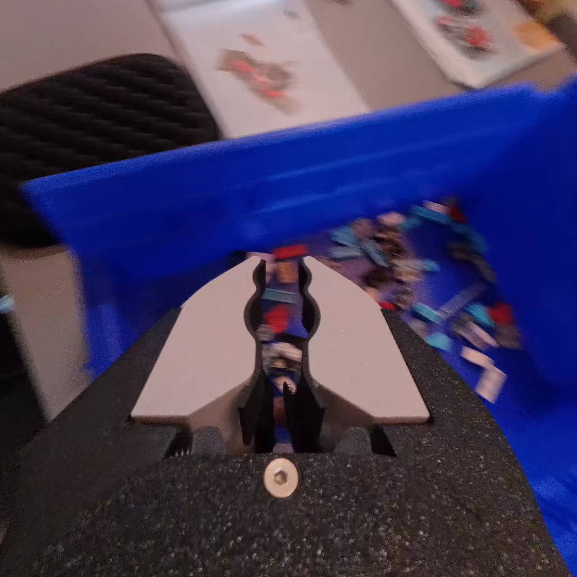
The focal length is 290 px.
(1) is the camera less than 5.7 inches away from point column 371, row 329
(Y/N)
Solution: Y
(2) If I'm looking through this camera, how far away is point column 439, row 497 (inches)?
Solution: Approximately 2.0 inches.
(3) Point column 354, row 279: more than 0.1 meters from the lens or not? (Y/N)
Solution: Y
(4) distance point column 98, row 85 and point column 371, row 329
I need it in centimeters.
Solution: Around 27.1 centimeters, point to point.
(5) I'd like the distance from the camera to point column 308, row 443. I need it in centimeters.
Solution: Somewhere near 17.9 centimeters.
